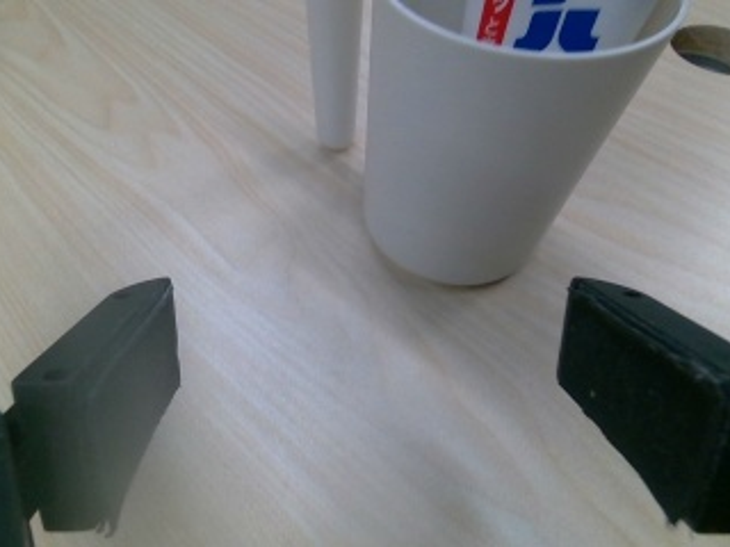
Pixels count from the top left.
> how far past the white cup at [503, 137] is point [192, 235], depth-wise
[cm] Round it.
7
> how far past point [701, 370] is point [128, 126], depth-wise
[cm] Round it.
17
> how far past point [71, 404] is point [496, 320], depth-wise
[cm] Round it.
12
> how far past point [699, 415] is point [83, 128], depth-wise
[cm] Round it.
16
